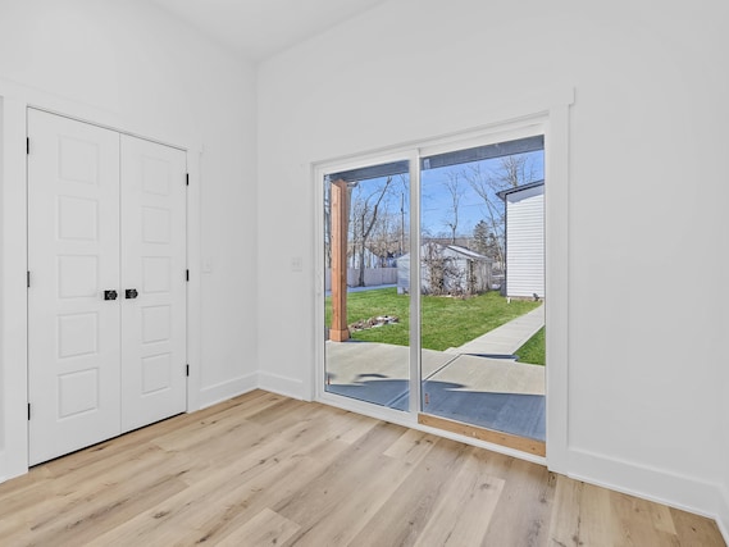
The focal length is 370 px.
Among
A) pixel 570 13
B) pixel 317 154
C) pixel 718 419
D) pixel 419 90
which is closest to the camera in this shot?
pixel 718 419

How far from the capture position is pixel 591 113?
2026 millimetres

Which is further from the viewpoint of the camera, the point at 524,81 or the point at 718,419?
the point at 524,81

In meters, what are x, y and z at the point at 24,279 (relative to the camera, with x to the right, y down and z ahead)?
(-1.98, 0.04, 2.14)

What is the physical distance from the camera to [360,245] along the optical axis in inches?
121

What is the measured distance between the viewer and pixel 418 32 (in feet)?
8.59

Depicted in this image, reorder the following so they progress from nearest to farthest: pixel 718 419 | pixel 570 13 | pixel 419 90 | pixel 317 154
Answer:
pixel 718 419
pixel 570 13
pixel 419 90
pixel 317 154

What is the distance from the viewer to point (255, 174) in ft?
11.7

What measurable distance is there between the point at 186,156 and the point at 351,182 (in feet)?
4.48

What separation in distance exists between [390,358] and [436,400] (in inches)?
18.7

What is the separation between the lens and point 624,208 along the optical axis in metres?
1.95

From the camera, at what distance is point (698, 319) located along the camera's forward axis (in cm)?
180

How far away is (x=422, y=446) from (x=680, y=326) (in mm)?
1606

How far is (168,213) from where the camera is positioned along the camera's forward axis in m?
2.89

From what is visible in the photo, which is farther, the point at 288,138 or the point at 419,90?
the point at 288,138

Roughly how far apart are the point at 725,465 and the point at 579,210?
54.1 inches

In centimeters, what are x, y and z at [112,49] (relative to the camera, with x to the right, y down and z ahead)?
(-175, -156, 255)

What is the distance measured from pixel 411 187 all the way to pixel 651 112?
1.43 metres

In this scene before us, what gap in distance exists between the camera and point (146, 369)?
9.12 feet

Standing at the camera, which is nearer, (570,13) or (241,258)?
(570,13)

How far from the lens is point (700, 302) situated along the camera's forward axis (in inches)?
70.7

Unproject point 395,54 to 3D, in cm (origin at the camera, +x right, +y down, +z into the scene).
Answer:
(23, -162, 273)

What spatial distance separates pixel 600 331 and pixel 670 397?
1.41 feet
